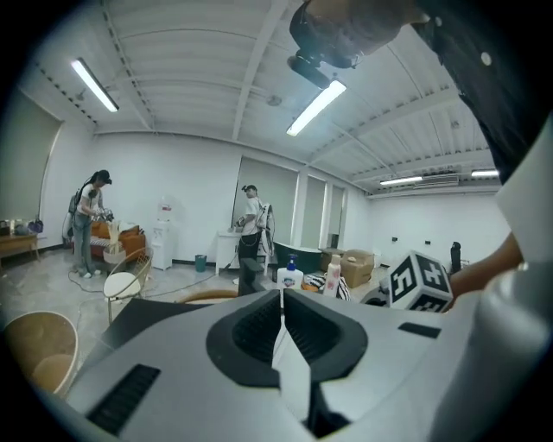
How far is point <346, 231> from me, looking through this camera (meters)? Close to 3.964 m.
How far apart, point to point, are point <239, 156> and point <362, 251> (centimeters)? approx 345.5 cm
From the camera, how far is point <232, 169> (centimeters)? 262.4 cm.
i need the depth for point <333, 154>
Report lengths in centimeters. The depth is 276.6 cm.
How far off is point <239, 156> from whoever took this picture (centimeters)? 267.3 cm from the camera.
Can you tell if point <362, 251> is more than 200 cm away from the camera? yep
